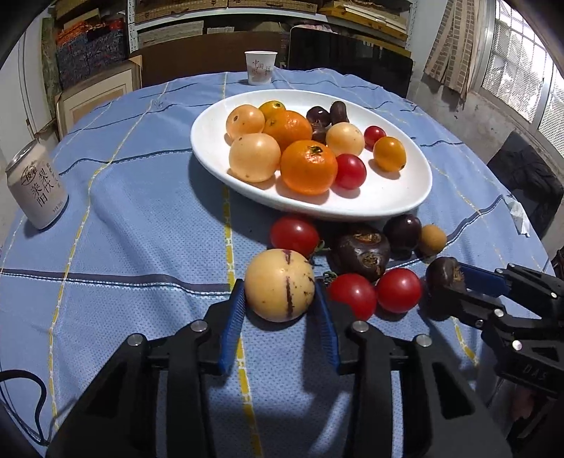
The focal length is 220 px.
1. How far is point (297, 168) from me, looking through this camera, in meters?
Approx. 0.149 m.
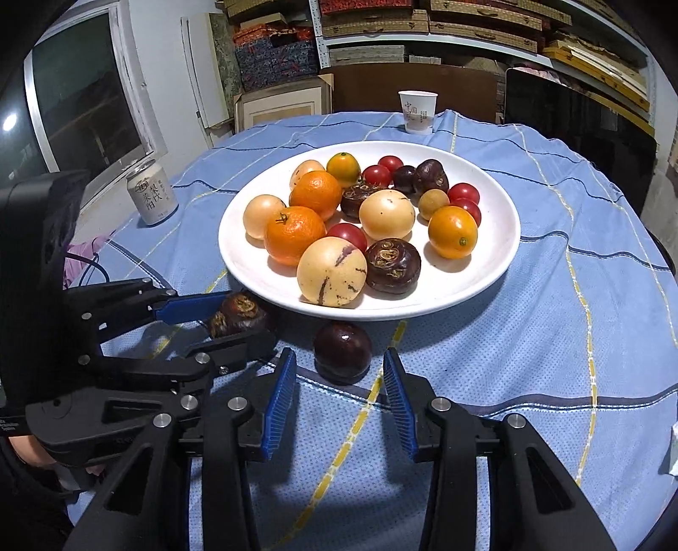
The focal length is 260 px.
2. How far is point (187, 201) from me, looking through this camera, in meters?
Approx. 0.333 m.
